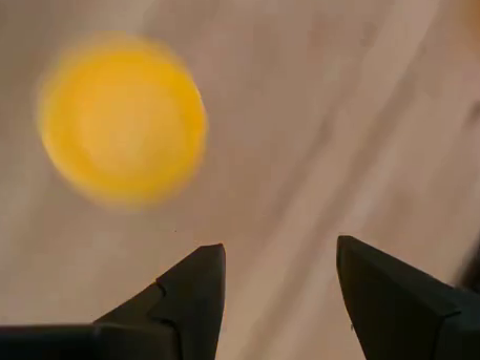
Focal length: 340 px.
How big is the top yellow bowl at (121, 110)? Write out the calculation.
Real size ≈ 12.5 cm
Edges: (103, 42), (141, 204)
Size in pixels = √((141 − 103)² + (204 − 42)²) = 166 px
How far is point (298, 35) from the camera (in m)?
0.332
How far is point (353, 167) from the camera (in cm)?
35.4
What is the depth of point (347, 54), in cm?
34.4
